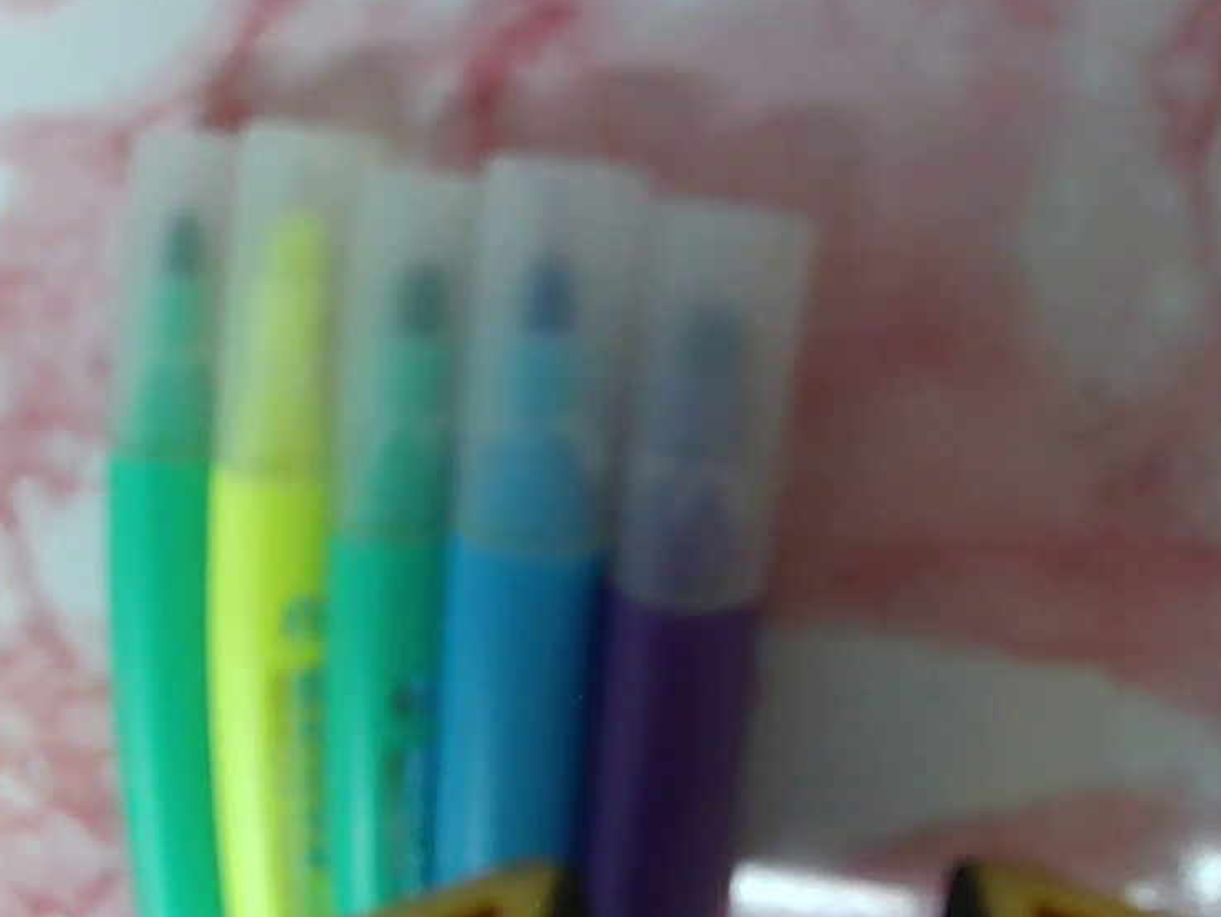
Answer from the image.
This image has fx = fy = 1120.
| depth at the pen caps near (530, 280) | 10 centimeters |
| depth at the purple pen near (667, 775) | 10 centimeters |
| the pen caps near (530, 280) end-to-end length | 4 centimeters |
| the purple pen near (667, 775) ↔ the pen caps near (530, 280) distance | 5 centimeters |
